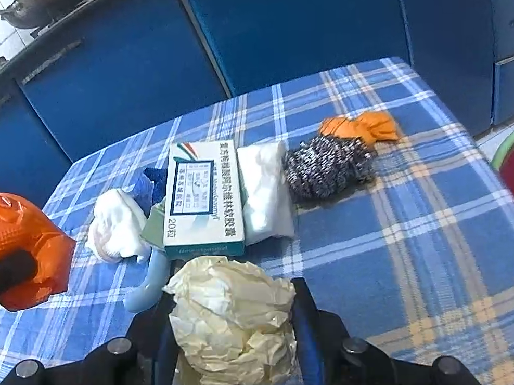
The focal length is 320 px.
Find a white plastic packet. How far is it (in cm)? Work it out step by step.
Location: (268, 212)
Edge pixels: (243, 195), (288, 190)
Size in the image = sqrt((288 - 243)^2 + (195 - 190)^2) = 45 px
True size: about 3.0 cm
Depth = focal length * true size / size in the image = 320 * 3.0 / 45 = 21.3 cm
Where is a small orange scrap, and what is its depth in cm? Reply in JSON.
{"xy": [372, 125], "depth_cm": 24.5}
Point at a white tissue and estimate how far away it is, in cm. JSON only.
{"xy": [231, 327], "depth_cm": 9.4}
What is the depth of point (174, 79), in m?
0.60
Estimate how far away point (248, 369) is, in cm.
9.0
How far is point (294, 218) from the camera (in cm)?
22.9
